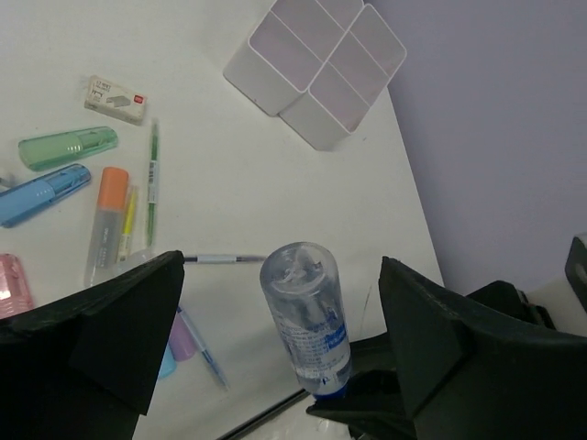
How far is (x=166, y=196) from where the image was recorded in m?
0.393

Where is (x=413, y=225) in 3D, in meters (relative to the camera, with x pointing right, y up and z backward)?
(0.227, -0.003, -0.682)

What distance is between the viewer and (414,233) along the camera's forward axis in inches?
26.70

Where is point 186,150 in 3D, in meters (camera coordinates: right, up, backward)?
(-0.125, 0.085, -0.420)

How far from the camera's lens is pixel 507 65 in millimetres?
606

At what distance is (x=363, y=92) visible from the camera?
21.20 inches

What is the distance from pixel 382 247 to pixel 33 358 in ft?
1.894

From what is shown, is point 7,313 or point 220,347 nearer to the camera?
point 7,313

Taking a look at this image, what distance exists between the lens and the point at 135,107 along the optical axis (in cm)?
37.6

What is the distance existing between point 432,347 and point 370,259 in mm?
499

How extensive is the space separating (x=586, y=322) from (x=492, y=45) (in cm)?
60.7

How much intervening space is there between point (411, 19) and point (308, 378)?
767 millimetres

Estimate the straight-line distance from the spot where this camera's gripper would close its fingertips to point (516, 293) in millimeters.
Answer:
132

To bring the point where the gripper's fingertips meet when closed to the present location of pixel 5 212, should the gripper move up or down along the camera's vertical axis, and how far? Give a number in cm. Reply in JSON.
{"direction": "up", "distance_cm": 2.6}

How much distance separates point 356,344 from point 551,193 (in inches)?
21.77

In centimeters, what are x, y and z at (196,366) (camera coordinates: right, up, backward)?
(-10.1, -14.9, -37.3)

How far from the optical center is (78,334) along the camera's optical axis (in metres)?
0.078

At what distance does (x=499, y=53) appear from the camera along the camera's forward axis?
0.613 meters

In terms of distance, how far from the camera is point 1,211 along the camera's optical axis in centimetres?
28.9

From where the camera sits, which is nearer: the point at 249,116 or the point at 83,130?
the point at 83,130

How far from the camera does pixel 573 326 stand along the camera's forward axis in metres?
0.175

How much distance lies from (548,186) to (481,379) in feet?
2.140

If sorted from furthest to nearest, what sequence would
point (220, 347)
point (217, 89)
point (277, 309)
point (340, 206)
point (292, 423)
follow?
point (340, 206)
point (217, 89)
point (292, 423)
point (220, 347)
point (277, 309)

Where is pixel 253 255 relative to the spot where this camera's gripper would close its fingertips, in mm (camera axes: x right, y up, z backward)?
(-43, -23, -296)

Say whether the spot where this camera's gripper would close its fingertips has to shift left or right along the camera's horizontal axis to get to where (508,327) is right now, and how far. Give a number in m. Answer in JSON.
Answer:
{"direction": "right", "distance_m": 0.051}

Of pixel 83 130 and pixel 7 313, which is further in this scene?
pixel 83 130

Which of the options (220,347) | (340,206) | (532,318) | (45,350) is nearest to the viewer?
(45,350)
